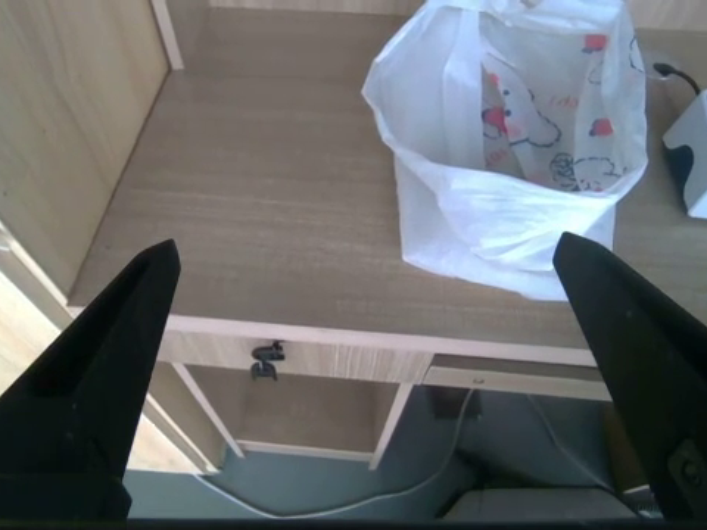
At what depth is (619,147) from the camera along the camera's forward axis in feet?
1.308

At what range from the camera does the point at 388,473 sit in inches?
37.56

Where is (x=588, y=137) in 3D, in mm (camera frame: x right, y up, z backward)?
(199, 109, -440)

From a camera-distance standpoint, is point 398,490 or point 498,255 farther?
point 398,490

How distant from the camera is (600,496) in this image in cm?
94.9

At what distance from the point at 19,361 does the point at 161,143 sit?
0.822 ft

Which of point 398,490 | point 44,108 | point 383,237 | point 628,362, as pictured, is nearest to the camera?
point 628,362

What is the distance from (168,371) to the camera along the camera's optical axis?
59.3 cm

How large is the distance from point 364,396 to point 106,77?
694 millimetres

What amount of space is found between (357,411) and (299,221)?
0.567 metres

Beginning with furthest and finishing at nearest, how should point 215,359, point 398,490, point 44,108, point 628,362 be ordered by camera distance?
point 398,490 → point 215,359 → point 44,108 → point 628,362

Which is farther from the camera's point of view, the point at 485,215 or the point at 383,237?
the point at 383,237

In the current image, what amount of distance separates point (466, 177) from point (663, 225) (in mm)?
233

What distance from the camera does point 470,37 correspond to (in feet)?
1.672

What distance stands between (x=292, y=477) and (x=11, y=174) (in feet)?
2.616

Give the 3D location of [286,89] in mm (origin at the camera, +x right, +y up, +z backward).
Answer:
(-76, 193, -541)

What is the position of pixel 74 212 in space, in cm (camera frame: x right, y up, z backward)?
(-22.5, 4.2, -38.0)

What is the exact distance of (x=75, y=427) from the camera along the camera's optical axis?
7.6 cm

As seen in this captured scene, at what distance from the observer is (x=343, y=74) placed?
56.3 cm

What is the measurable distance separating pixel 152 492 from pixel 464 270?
0.831 m

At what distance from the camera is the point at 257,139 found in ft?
1.618

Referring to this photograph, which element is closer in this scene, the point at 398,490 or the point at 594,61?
the point at 594,61

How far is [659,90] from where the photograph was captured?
57.5 centimetres
